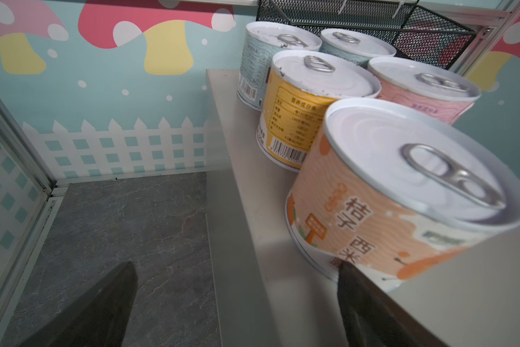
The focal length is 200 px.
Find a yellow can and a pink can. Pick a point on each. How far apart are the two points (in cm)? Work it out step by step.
Yellow can: pixel (285, 136), depth ≈ 14.7 cm
Pink can: pixel (420, 85), depth ≈ 15.0 cm
Difference across the image ≈ 10.7 cm
Depth difference = 15.0 - 14.7 = 0.3 cm
Total distance = sqrt(difference across the image^2 + depth difference^2) = sqrt(10.7^2 + 0.3^2) = 10.7 cm
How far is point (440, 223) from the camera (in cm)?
6.8
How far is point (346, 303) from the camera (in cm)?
8.2
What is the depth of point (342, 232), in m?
0.093
